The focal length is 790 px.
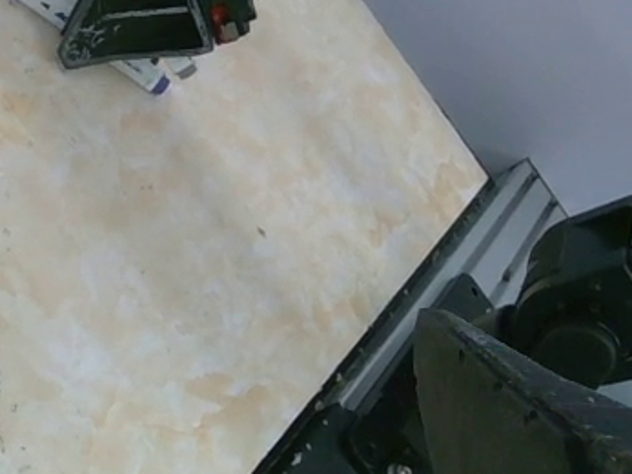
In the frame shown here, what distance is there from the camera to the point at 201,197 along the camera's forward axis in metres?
0.42

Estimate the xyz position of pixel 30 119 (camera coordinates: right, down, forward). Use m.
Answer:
(-0.138, -0.057, 0.361)

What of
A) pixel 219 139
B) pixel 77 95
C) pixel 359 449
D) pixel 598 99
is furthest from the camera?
pixel 598 99

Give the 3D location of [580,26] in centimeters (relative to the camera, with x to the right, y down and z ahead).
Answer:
(21.0, -17.2, 68.1)

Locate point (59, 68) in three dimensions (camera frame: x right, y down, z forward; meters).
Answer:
(-0.132, -0.087, 0.389)

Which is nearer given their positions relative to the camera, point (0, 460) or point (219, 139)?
point (0, 460)

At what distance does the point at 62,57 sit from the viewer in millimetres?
377

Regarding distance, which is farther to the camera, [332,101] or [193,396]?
[332,101]

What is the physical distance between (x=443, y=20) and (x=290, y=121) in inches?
10.62

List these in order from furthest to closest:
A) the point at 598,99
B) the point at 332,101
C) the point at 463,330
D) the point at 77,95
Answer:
the point at 598,99 → the point at 332,101 → the point at 77,95 → the point at 463,330

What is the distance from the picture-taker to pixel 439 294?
0.55 metres

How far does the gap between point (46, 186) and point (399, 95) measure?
0.35 metres

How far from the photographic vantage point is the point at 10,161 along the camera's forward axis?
0.34 metres

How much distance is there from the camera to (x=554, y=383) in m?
0.11

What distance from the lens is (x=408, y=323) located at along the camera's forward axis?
0.51m

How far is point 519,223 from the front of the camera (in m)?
0.68

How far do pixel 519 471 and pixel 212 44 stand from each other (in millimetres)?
291

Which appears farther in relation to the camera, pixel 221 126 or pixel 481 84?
pixel 481 84

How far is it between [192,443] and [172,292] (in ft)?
0.24

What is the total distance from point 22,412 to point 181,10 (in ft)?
0.63

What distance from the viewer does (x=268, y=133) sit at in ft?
1.62

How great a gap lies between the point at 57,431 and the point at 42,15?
0.712ft

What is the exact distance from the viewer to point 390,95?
0.63 m
